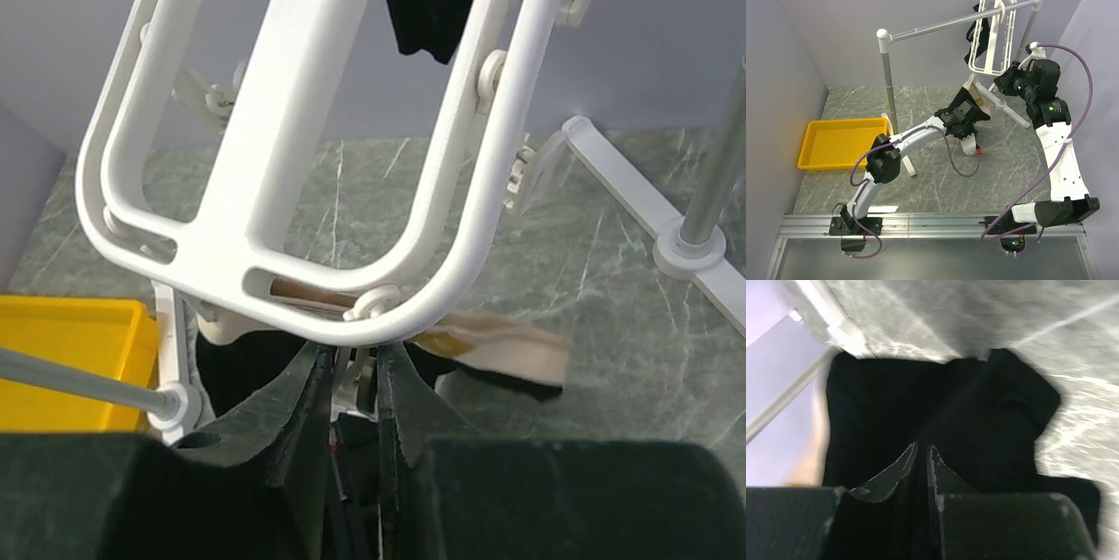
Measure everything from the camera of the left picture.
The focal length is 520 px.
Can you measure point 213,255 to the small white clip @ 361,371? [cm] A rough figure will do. The estimated distance from the small white clip @ 361,371 to point 213,255 is 5 cm.
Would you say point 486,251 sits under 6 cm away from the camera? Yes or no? No
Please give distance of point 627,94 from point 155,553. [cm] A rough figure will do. Going straight from point 627,94 to point 155,553 covers 61 cm.
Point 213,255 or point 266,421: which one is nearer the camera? Of point 213,255 and point 266,421, the one in front from the camera's view is point 266,421.
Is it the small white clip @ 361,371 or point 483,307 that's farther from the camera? Of the two, the small white clip @ 361,371 and point 483,307, the farther is point 483,307.
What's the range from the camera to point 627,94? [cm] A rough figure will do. The camera depth at point 627,94 is 53 cm.
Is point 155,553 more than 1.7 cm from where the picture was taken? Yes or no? Yes
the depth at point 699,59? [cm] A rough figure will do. In this image, the depth of point 699,59 is roughly 48 cm.
